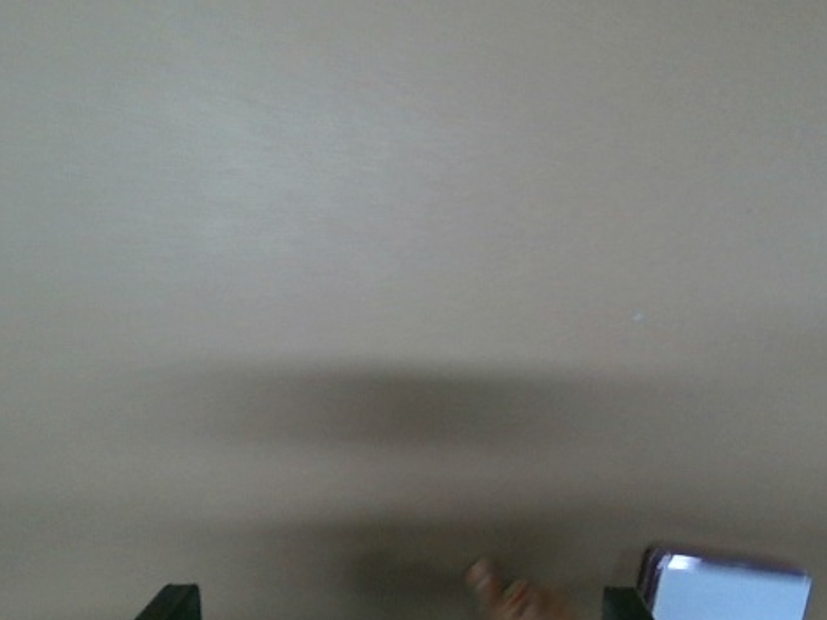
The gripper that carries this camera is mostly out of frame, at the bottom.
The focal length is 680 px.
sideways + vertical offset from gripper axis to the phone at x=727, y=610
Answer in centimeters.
It's 13.4cm to the right and 6.6cm down.
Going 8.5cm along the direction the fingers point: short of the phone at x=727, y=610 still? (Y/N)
Y
